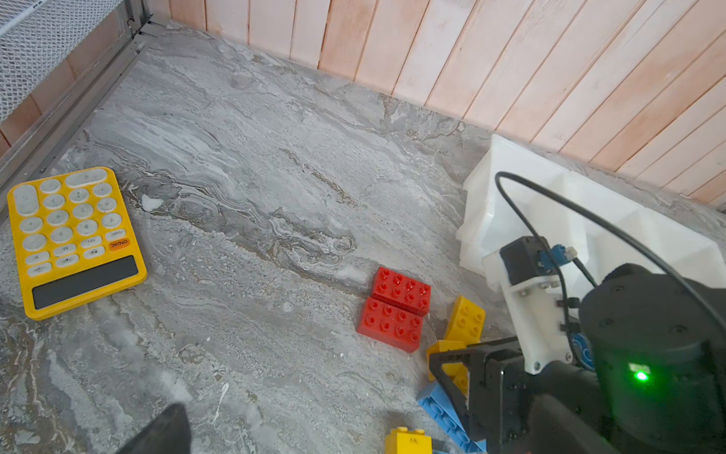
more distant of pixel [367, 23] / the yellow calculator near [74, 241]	pixel [367, 23]
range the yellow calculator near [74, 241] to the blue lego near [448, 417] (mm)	374
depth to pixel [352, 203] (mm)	446
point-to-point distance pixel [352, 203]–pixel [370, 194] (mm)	31
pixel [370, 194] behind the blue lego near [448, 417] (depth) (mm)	139
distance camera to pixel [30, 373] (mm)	269
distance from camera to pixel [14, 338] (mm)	276
